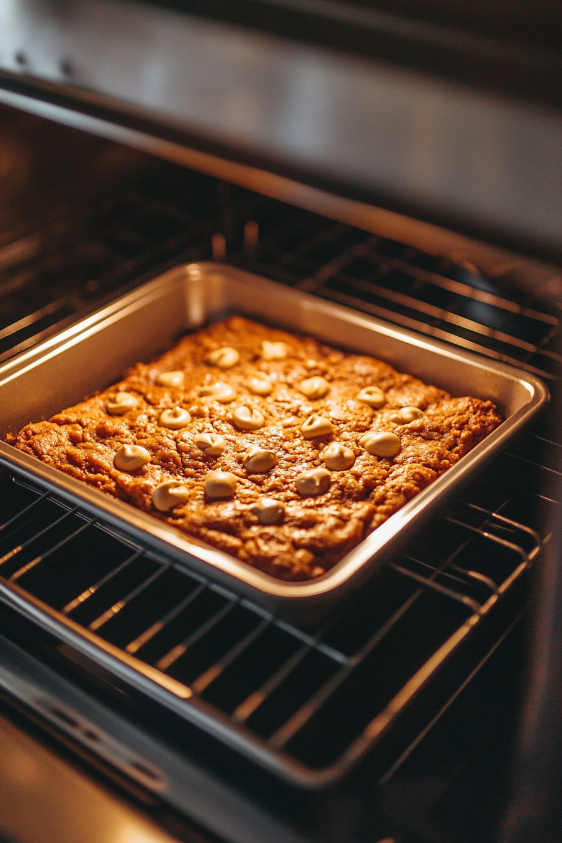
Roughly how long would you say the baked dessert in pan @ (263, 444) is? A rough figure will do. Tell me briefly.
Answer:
Somewhere around 260 mm.
